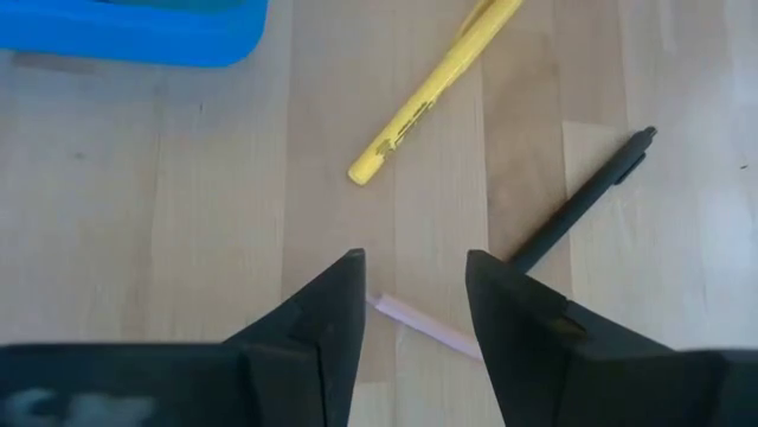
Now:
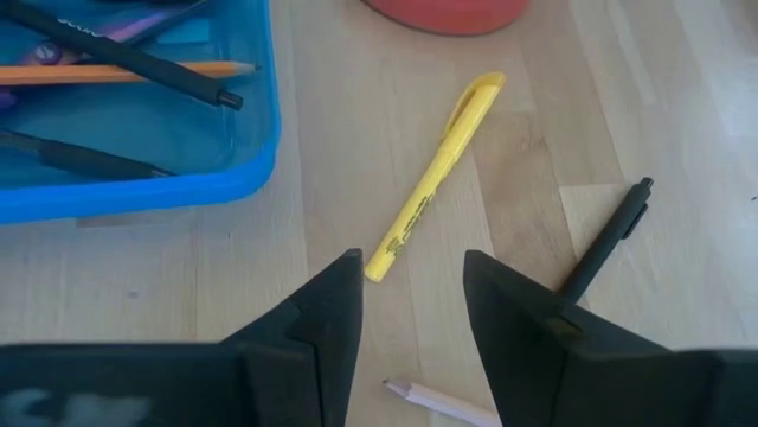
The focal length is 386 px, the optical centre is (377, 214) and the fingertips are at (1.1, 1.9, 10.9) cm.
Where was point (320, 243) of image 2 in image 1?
[303, 134]
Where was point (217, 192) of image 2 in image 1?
[190, 51]
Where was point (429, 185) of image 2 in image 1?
[431, 91]
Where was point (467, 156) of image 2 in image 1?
[475, 67]
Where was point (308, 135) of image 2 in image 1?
[304, 10]
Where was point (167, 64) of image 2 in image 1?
out of view
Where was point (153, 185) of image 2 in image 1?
[108, 13]
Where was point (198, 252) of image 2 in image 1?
[162, 120]
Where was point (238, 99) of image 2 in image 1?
out of view
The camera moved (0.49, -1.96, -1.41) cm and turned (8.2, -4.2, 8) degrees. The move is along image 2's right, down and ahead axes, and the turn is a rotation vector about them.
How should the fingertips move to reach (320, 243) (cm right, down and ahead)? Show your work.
Same point in image 1: (303, 134)
Lens distortion: small
With the camera's turn undone = (303, 134) rotated by (-8.2, 4.2, -8) degrees = (327, 200)
Parallax in y = 200 - 243 = -43 px
Pixels from centre = 200 - 214 = -14 px
Depth = (focal length × move down - pixels from centre × move ahead) / parallax = (386 × (-1.96) - (-14) × (-1.41)) / (-43) = (-756.56 - 19.74) / (-43) = -776.3 / (-43) = 18.1 cm
Right of the camera = (x - centre x) × depth / focal length = (320 - 377) × 18.1 / 386 = -2.7 cm
Down from the camera = (y - centre y) × depth / focal length = (243 - 214) × 18.1 / 386 = 1.4 cm
From the fingertips = (right, down, depth) - fingertips = (-2.7, 1.4, 18.1) - (1.1, 1.9, 10.9) = (-3.8, -0.5, 7.2) cm
Between the fingers? no
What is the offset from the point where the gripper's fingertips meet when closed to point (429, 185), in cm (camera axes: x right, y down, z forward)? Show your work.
Same point in image 1: (431, 91)
Lens distortion: small
With the camera's turn undone = (431, 91) rotated by (-8.2, 4.2, -8) degrees = (444, 140)
Parallax in y = 140 - 185 = -45 px
Pixels from centre = 140 - 214 = -74 px
Depth = (focal length × move down - pixels from centre × move ahead) / parallax = (386 × (-1.96) - (-74) × (-1.41)) / (-45) = (-756.56 - 104.34) / (-45) = -860.9 / (-45) = 19.1 cm
Right of the camera = (x - centre x) × depth / focal length = (429 - 377) × 19.1 / 386 = 2.6 cm
Down from the camera = (y - centre y) × depth / focal length = (185 - 214) × 19.1 / 386 = -1.4 cm
From the fingertips = (right, down, depth) - fingertips = (2.6, -1.4, 19.1) - (1.1, 1.9, 10.9) = (1.5, -3.3, 8.2) cm
Between the fingers? no
